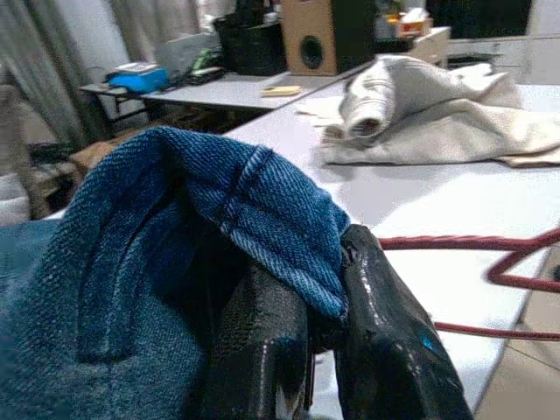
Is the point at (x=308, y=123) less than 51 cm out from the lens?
nope

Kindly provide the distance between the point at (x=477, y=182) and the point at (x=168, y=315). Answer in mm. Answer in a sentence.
The point at (x=477, y=182) and the point at (x=168, y=315) are 558 mm apart.

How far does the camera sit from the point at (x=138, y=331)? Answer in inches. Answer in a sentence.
The distance between the lens and the point at (x=138, y=331) is 3 in.

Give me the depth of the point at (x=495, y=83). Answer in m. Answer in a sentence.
In this image, the depth of the point at (x=495, y=83) is roughly 0.65 m.

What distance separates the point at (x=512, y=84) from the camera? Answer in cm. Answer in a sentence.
Relative to the camera, the point at (x=512, y=84) sits at a depth of 67 cm.

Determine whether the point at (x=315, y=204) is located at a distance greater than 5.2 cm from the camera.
yep

